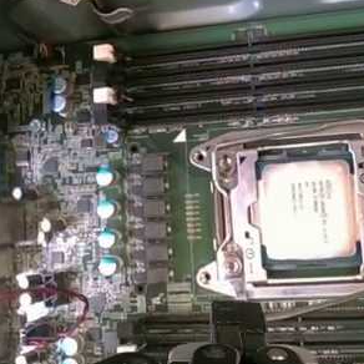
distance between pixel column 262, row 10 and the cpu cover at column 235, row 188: 3 in
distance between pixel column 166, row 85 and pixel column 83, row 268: 4 in
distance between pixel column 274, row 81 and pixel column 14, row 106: 5 in
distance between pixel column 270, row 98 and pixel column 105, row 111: 3 in
